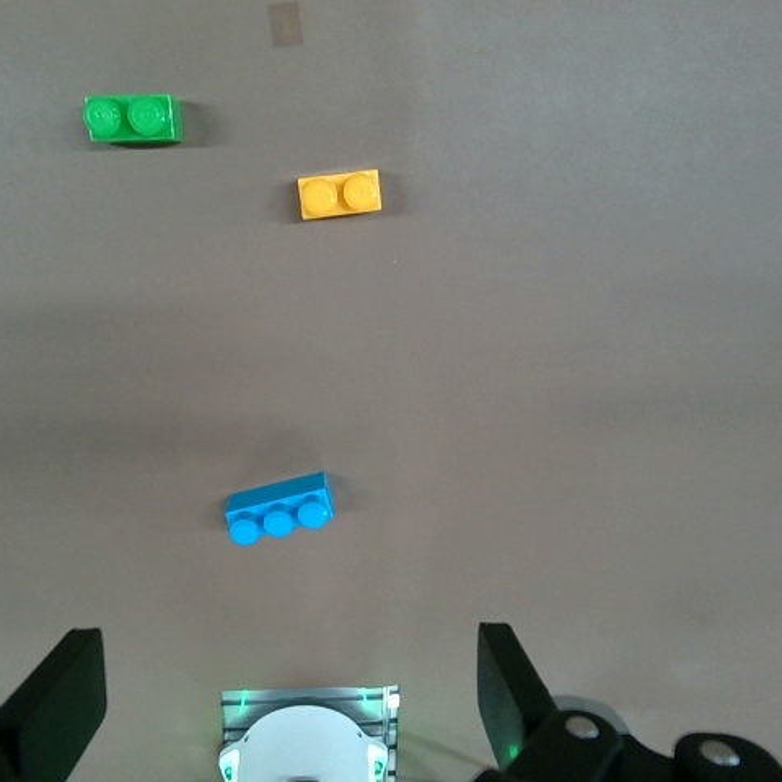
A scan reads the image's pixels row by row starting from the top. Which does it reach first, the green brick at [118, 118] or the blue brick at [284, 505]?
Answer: the green brick
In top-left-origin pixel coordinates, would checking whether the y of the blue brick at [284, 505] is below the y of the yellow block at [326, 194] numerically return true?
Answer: no
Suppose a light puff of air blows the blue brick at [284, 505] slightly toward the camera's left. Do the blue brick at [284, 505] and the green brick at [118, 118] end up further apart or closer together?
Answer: closer together
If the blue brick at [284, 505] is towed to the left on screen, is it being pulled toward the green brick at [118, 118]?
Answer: yes
